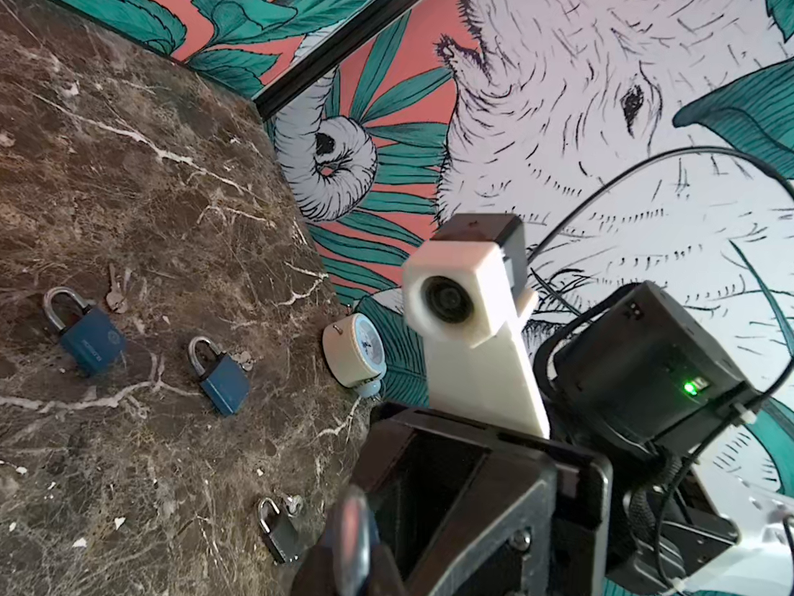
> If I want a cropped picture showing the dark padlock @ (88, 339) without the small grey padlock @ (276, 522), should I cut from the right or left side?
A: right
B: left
A
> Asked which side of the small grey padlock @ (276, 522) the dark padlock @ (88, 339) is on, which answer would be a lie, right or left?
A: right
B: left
A
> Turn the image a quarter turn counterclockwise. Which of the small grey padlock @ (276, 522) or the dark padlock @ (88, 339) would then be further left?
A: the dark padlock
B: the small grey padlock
A
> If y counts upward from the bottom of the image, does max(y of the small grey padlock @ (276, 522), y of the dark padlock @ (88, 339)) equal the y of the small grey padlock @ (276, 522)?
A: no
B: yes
A
